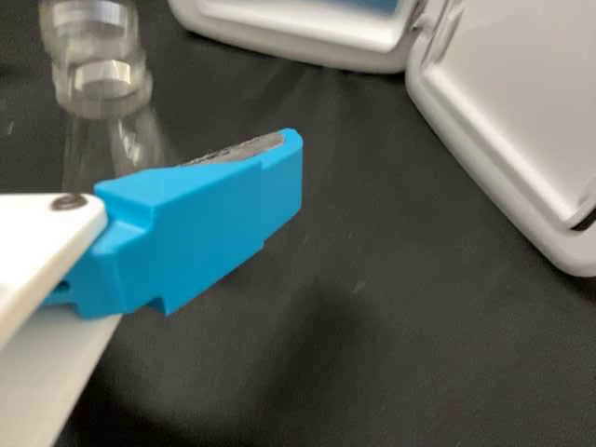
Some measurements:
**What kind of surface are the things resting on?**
A plain black surface

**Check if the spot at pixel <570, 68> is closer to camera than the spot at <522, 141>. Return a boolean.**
True

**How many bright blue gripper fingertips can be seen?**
One bright blue fingertip can be seen.

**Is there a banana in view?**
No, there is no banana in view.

